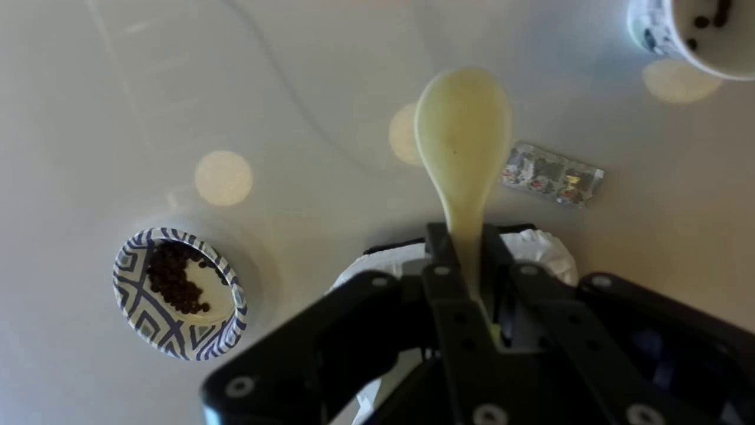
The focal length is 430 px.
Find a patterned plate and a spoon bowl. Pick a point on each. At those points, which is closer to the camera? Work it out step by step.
Patterned plate: at (154, 316), depth ≈ 47.3 cm
Spoon bowl: at (463, 121), depth ≈ 15.9 cm
Comparison: 15.9 < 47.3
Closer to the camera: spoon bowl
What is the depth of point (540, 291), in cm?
11.8
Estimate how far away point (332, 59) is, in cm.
36.8
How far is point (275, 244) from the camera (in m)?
0.438
